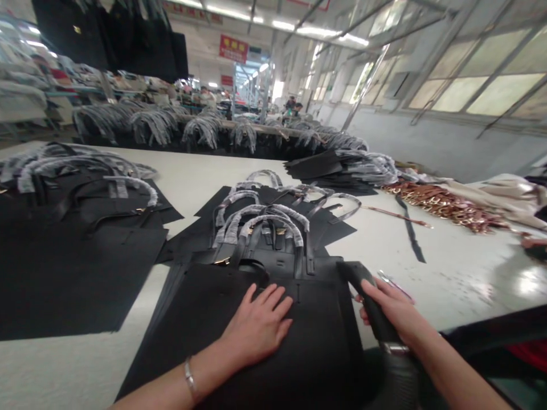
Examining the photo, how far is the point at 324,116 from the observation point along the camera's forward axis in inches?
233.68

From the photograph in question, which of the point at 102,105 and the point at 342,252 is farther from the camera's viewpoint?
the point at 102,105

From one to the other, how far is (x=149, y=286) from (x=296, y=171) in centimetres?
95.4

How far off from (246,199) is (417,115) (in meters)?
4.281

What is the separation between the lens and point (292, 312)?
353mm

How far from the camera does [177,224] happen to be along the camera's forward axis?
0.543m

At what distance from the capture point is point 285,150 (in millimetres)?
1799

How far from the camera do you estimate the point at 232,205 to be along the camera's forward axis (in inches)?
25.98

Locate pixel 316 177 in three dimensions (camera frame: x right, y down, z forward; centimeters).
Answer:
(23.4, -20.1, 97.7)

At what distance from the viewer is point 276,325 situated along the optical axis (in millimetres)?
302

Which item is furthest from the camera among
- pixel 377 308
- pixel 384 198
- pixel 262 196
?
pixel 384 198

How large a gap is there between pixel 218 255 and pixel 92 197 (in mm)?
435

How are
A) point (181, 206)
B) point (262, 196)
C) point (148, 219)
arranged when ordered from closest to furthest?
point (148, 219) → point (181, 206) → point (262, 196)

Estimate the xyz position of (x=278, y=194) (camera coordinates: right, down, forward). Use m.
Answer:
(0.021, -0.056, 0.739)

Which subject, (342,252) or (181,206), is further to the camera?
(181,206)

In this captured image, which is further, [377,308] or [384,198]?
[384,198]

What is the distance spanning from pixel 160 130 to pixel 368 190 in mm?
1357

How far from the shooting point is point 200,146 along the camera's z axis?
1.250 metres

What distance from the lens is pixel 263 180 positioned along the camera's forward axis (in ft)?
3.024

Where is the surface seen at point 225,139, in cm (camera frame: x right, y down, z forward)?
(-42.2, -76.9, 158.9)

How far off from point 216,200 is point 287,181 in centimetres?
42.9

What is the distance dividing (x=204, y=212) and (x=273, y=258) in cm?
33.0

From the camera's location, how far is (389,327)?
0.887ft
